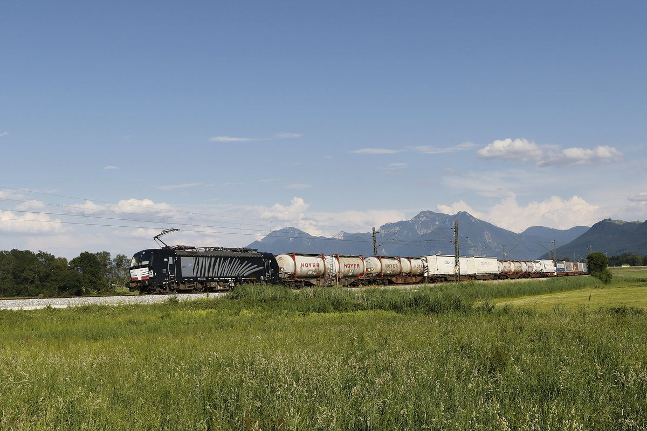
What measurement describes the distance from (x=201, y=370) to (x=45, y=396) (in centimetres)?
269

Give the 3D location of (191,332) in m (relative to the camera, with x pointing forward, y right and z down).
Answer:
(17.95, -5.26, 4.66)

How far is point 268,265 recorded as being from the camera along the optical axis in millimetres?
48125

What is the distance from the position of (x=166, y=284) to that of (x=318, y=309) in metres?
18.6

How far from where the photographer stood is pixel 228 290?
45.1 m

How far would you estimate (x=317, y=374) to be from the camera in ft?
27.6

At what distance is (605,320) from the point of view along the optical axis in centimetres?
1562

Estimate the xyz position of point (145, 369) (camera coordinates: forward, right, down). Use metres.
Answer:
(9.52, -3.75, 3.25)

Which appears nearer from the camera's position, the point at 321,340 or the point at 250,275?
the point at 321,340

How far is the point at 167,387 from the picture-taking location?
26.4ft

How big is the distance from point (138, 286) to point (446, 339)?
36.2m

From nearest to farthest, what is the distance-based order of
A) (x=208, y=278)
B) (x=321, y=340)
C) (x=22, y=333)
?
(x=321, y=340) → (x=22, y=333) → (x=208, y=278)

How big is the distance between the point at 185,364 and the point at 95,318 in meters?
18.5

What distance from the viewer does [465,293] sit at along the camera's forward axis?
118 feet

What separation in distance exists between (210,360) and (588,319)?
12851 mm

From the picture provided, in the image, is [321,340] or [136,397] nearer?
[136,397]

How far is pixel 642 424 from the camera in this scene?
6754 mm

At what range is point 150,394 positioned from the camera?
25.5ft

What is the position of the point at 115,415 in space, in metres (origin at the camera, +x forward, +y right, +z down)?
(6.73, -3.10, 2.97)

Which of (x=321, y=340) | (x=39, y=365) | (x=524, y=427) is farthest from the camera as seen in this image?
(x=321, y=340)

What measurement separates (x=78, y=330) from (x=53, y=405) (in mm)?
15246

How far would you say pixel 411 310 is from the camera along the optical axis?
25109 mm

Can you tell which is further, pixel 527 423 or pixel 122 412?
pixel 122 412
